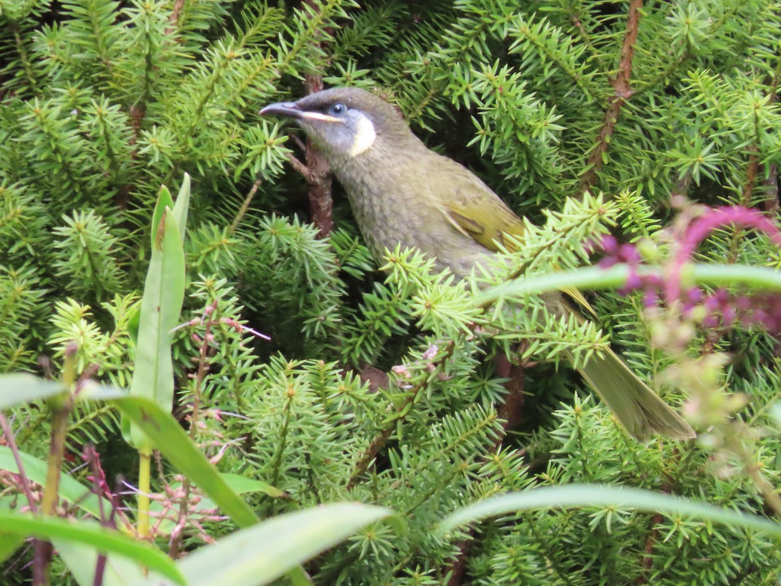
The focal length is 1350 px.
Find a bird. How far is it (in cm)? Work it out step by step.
Pixel: (446, 221)
Opposite edges: (305, 96), (692, 437)
Size in pixels = sqrt((692 - 305)^2 + (437 - 96)^2) = 516 px
Actual size: about 18.5 cm
Distance from the camera = focal length * actual size / size in pixels = 1350 * 18.5 / 516 = 48.4 cm
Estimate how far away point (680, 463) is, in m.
0.366
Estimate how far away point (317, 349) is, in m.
0.412
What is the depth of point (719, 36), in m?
0.410
